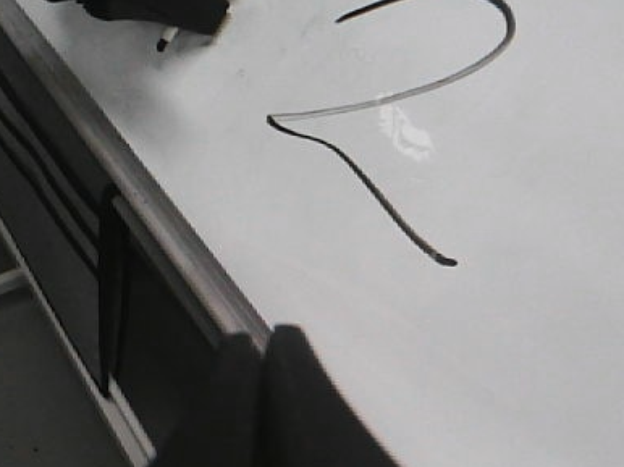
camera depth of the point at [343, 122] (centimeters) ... 38
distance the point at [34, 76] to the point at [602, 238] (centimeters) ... 36
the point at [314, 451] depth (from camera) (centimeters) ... 8
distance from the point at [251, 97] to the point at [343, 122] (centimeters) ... 6
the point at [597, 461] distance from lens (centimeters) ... 31
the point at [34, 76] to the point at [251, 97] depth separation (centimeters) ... 9
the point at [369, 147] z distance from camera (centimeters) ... 37
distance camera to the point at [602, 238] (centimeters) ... 31
